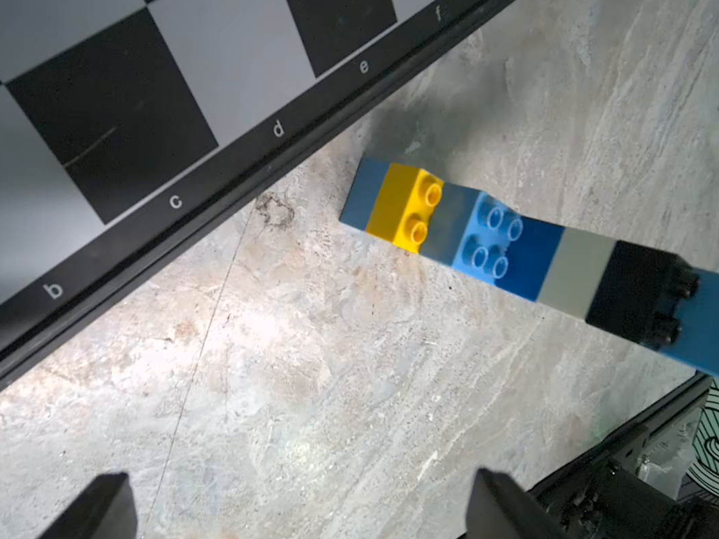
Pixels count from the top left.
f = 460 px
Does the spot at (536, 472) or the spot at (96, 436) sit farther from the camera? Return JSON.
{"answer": "spot at (536, 472)"}
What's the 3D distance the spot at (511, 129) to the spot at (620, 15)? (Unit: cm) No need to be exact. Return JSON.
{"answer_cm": 12}
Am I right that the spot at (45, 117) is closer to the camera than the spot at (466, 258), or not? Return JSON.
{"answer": true}
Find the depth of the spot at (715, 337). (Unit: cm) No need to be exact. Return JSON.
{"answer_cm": 19}
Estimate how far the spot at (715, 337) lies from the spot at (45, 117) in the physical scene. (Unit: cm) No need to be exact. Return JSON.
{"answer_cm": 23}
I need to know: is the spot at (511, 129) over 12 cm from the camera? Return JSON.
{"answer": true}
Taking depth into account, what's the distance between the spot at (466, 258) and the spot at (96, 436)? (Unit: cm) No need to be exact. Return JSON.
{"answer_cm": 16}
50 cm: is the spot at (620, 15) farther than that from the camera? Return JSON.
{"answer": false}
